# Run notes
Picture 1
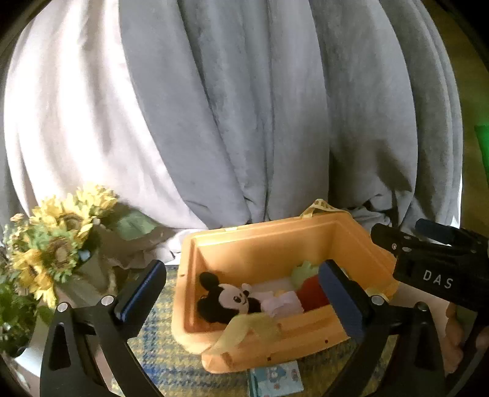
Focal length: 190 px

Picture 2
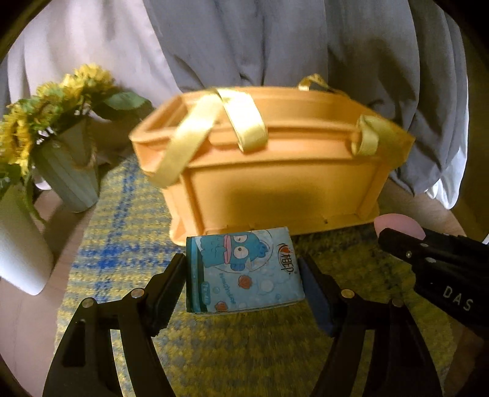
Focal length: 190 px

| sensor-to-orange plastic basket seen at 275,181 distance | 17 cm |
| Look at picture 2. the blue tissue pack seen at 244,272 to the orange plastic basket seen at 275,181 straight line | 10 cm |
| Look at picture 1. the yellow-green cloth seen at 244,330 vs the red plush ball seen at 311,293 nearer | the yellow-green cloth |
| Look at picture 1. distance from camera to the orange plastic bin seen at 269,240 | 31 cm |
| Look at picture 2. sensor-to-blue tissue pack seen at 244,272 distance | 10 cm |
